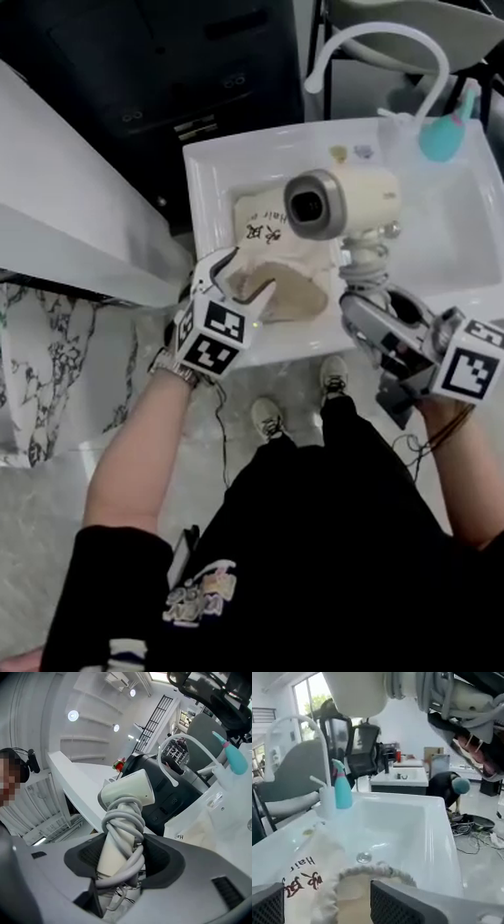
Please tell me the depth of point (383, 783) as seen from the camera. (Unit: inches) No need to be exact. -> 42
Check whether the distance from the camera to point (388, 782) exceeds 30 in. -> yes
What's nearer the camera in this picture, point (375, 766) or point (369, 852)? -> point (369, 852)
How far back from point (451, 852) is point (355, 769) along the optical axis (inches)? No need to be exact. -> 52
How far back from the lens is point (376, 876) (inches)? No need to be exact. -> 6
